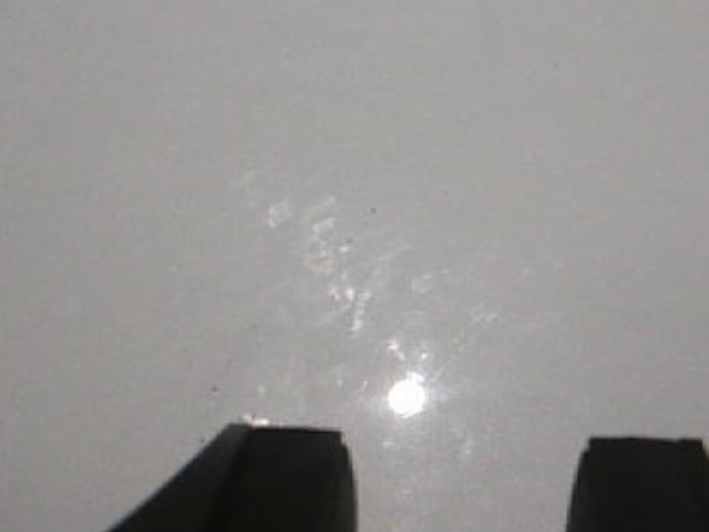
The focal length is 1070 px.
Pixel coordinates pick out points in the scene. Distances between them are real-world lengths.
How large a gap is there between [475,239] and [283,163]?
0.095 metres

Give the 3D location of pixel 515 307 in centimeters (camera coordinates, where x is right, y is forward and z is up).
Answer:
(6.1, 40.1, -1.6)

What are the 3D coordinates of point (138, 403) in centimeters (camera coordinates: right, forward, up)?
(-7.8, 40.2, -5.0)

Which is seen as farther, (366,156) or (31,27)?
(31,27)

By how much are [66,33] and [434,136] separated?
197mm

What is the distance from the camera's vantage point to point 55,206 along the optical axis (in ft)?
1.541

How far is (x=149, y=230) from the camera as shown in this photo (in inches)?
17.84

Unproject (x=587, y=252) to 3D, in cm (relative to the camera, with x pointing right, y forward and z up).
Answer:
(9.1, 41.2, 0.5)

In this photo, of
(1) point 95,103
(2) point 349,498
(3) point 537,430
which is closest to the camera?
(2) point 349,498

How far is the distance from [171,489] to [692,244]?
1.117 feet

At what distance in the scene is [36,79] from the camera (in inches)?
20.56

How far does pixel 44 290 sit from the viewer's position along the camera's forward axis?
442mm

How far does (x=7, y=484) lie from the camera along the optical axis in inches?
15.38

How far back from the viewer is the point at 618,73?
1.545ft

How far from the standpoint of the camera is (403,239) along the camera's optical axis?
430mm

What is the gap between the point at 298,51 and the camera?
50.9cm

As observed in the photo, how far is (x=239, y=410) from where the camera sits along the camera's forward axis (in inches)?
15.49

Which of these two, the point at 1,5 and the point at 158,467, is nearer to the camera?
the point at 158,467

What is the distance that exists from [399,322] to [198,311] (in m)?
0.079

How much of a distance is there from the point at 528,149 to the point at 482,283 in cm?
7.3

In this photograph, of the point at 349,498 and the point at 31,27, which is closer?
the point at 349,498

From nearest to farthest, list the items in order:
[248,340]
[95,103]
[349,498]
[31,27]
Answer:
[349,498], [248,340], [95,103], [31,27]

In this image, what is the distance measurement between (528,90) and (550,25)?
4.5 centimetres
